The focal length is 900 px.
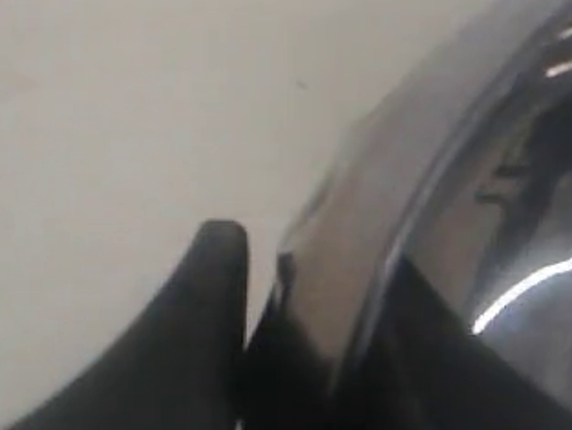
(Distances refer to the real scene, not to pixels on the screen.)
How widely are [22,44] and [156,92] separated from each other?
4.5cm

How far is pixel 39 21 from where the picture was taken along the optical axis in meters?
0.290

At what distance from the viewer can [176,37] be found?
306 millimetres

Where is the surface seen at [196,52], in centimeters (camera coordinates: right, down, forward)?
(-3.1, -5.6, 30.7)

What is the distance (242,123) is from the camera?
308mm

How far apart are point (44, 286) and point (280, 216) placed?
7.9cm

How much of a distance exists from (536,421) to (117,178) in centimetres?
22.6

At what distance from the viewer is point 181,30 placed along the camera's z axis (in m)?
0.307

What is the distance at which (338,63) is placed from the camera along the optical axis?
0.327m

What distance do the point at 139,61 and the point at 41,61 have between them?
0.032 metres

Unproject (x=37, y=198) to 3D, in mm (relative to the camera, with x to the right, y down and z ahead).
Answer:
(-76, -5, 278)

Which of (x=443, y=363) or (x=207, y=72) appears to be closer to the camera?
(x=443, y=363)

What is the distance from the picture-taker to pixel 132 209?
288 millimetres

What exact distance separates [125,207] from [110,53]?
52mm

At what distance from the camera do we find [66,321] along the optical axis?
274 millimetres

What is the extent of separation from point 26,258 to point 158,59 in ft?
0.256

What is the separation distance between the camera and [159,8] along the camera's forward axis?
0.306 metres

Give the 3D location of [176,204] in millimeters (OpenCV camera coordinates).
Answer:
(-35, -4, 293)

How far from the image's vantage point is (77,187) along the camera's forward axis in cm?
28.3
